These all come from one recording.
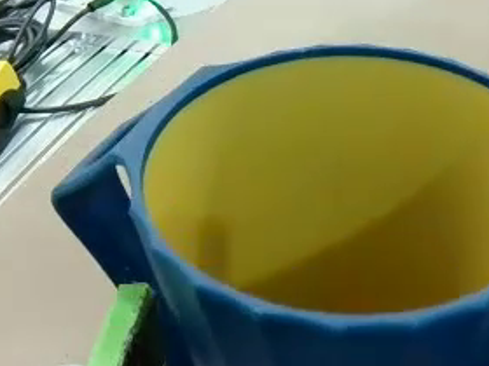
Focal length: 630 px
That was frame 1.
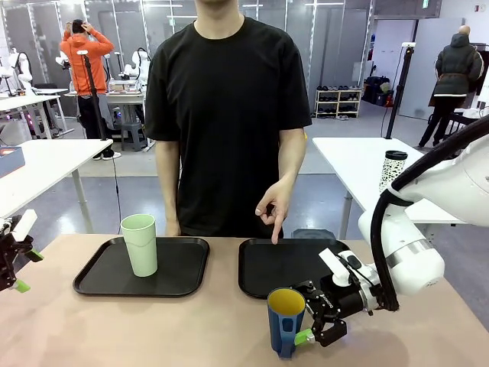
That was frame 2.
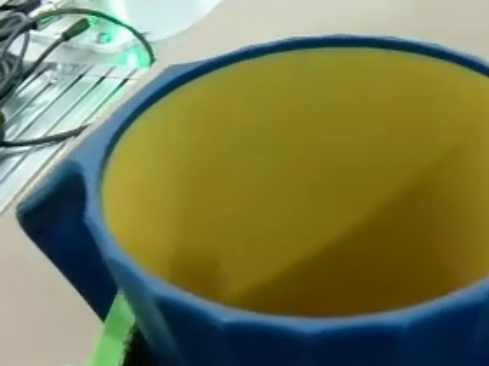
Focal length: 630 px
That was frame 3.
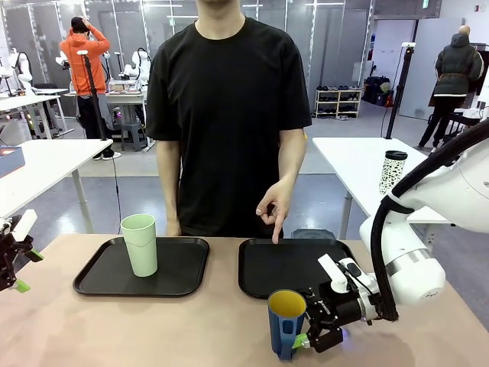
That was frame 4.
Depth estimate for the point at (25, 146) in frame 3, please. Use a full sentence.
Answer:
Relative to the camera, the point at (25, 146) in frame 3 sits at a depth of 598 mm.
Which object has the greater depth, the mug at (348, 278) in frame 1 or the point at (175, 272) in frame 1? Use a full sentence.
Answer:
From the camera's viewpoint, the farther of the mug at (348, 278) in frame 1 and the point at (175, 272) in frame 1 is the mug at (348, 278) in frame 1.
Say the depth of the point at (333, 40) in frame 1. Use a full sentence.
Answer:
The camera's distance to the point at (333, 40) in frame 1 comes out to 386 mm.
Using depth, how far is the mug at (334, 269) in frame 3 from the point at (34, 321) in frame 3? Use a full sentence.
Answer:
Between the mug at (334, 269) in frame 3 and the point at (34, 321) in frame 3, the distance is 136 mm.
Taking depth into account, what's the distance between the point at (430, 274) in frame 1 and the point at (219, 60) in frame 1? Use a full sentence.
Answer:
distance from the point at (430, 274) in frame 1 to the point at (219, 60) in frame 1 is roughly 256 mm
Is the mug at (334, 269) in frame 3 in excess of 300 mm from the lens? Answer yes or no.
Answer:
No.
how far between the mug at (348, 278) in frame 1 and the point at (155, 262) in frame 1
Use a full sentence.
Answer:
A string stretched from the mug at (348, 278) in frame 1 to the point at (155, 262) in frame 1 would measure 87 mm.
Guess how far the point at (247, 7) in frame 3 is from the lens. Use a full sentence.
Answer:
Measured from the camera, the point at (247, 7) in frame 3 is 445 mm away.
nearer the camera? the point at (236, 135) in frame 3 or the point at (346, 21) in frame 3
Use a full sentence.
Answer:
Between the point at (236, 135) in frame 3 and the point at (346, 21) in frame 3, the lens is nearest to the point at (236, 135) in frame 3.
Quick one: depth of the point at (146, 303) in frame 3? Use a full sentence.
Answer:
From the lens, the point at (146, 303) in frame 3 is about 87 mm away.
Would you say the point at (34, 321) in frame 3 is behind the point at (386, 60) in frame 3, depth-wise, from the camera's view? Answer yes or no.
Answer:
Yes.
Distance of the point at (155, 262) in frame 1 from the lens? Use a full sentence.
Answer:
Seen from the camera, the point at (155, 262) in frame 1 lies at a depth of 98 mm.
